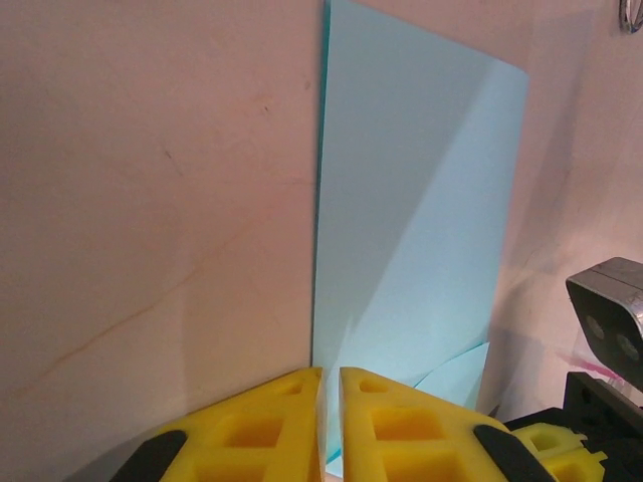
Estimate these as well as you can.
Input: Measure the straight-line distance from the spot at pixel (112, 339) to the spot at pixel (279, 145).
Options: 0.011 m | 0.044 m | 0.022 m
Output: 0.044 m
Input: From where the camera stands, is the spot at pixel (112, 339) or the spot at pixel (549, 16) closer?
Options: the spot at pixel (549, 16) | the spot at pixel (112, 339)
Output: the spot at pixel (112, 339)
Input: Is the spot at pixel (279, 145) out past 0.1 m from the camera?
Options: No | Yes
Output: No
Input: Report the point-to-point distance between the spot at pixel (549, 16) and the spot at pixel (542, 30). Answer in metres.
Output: 0.008 m
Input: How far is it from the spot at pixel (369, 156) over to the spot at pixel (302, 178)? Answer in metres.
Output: 0.021 m
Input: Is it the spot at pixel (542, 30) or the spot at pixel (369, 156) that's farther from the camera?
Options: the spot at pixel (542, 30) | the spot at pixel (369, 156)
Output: the spot at pixel (542, 30)
